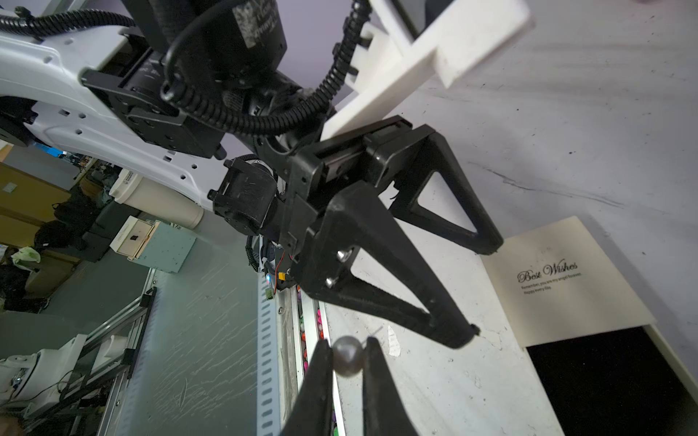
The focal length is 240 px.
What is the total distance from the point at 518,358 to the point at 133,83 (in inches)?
14.53

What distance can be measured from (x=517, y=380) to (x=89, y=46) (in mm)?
427

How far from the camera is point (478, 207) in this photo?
159mm

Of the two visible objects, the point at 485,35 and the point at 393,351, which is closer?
the point at 485,35

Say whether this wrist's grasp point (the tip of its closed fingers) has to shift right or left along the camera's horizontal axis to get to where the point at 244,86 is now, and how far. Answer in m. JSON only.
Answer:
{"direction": "left", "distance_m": 0.063}

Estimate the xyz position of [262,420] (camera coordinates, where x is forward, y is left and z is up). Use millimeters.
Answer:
(311, 104, -245)

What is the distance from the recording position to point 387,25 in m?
0.10

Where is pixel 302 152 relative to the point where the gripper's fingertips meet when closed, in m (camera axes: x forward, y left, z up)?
(0.018, 0.020, 0.077)

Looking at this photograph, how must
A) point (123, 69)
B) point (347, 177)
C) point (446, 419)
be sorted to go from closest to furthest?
1. point (347, 177)
2. point (123, 69)
3. point (446, 419)

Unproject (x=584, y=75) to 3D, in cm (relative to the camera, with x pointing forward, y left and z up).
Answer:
(28.8, -28.4, 15.1)

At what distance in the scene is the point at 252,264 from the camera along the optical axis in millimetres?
461

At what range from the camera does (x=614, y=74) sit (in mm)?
271

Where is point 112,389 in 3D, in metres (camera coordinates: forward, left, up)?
(0.537, 0.509, -0.361)

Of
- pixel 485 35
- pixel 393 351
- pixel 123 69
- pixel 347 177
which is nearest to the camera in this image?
pixel 485 35

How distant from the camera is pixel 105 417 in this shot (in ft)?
1.65

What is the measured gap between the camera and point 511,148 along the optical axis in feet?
0.97

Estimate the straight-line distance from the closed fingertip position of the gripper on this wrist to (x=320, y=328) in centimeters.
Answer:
25.8

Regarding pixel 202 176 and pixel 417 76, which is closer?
pixel 417 76

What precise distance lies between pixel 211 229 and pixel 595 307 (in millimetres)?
692

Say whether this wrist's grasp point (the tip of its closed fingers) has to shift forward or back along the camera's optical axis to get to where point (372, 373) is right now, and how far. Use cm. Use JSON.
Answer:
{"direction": "back", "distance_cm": 2.0}

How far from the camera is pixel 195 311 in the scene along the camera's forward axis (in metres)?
0.50

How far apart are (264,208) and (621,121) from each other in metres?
0.41

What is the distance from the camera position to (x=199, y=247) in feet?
2.03

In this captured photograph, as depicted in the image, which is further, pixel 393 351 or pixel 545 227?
pixel 393 351

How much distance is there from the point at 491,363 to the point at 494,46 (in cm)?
23.7

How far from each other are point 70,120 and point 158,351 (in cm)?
44.3

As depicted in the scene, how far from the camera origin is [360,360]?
91mm
